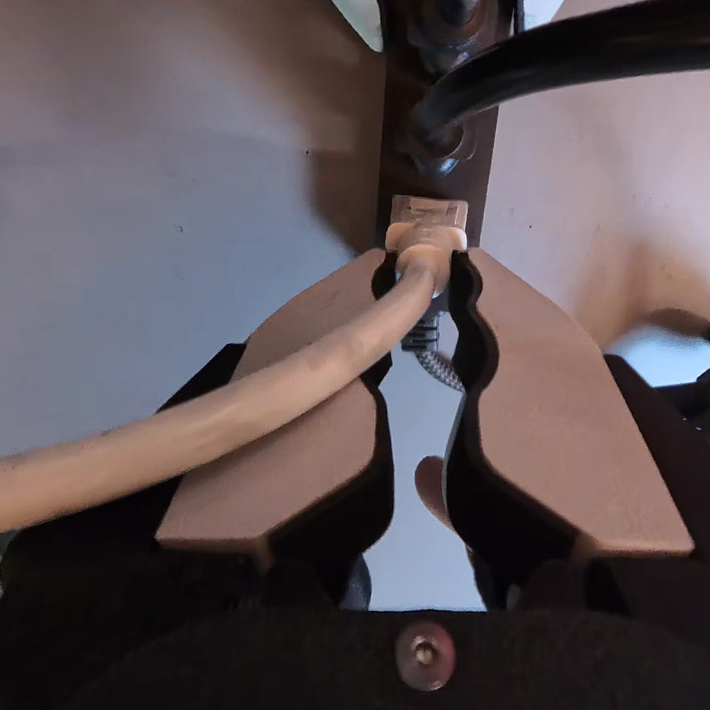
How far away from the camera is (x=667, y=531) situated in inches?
2.45

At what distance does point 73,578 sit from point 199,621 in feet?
0.06

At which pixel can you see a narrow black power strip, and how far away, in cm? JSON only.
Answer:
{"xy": [435, 186], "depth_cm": 16.2}

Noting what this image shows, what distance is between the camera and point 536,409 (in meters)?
0.08

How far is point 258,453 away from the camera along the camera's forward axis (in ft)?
0.26

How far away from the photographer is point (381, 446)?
7.8 centimetres

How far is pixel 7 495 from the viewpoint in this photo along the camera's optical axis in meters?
0.07

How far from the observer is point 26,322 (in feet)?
0.82

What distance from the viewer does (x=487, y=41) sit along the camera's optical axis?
0.12m

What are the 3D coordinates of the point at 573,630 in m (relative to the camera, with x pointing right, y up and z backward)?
(0.022, -0.027, -0.052)

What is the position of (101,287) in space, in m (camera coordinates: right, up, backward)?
(-0.106, 0.032, -0.237)

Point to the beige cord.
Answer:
[213,398]

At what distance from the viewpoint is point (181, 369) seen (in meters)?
0.25

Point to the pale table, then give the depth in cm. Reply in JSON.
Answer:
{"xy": [147, 80], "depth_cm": 19.2}
